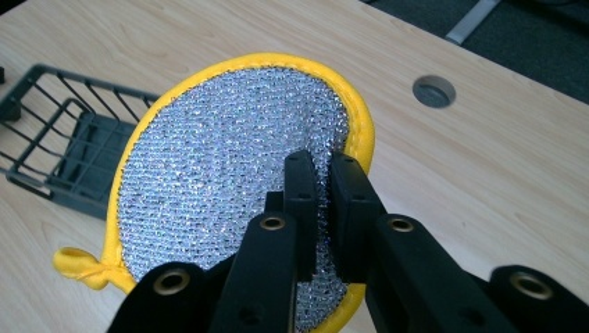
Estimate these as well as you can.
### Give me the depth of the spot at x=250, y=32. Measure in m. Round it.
around 0.39 m

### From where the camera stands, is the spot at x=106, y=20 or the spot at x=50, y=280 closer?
the spot at x=50, y=280

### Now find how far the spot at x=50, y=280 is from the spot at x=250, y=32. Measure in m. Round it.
around 0.35 m

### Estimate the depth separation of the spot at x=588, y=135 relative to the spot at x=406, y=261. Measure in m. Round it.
around 0.26 m

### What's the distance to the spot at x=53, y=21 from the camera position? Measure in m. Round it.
around 0.41 m

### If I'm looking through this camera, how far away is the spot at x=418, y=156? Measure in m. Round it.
around 0.31 m

